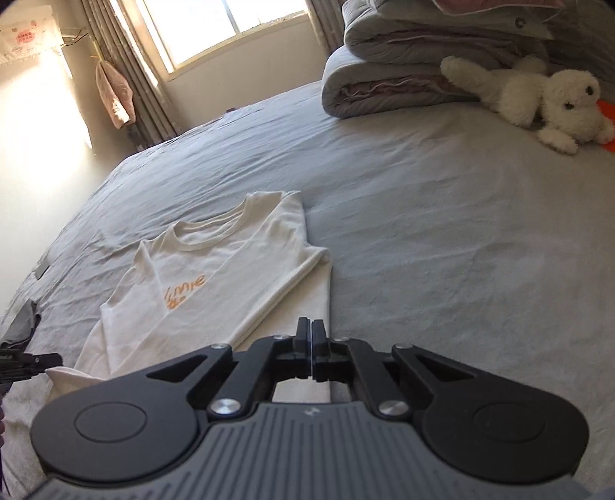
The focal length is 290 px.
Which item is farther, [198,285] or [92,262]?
[92,262]

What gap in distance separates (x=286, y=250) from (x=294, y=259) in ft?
0.071

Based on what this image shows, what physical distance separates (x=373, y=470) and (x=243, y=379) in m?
0.041

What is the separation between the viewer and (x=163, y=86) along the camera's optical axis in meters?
2.047

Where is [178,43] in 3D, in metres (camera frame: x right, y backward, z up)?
(-1.206, -1.883, 1.947)

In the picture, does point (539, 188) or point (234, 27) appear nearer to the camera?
point (539, 188)

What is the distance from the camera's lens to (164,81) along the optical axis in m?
2.028

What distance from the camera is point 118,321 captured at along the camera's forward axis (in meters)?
0.318

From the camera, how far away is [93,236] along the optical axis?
676 millimetres

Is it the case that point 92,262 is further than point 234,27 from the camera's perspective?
No

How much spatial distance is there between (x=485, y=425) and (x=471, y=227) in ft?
0.821

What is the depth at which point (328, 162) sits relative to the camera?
0.455 m

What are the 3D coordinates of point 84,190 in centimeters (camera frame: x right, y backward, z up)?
(-179.7, -171.3, 51.7)

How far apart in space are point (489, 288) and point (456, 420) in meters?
0.190

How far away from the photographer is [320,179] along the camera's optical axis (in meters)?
0.418

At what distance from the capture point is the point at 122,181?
1144 mm

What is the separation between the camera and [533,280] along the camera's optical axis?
185mm
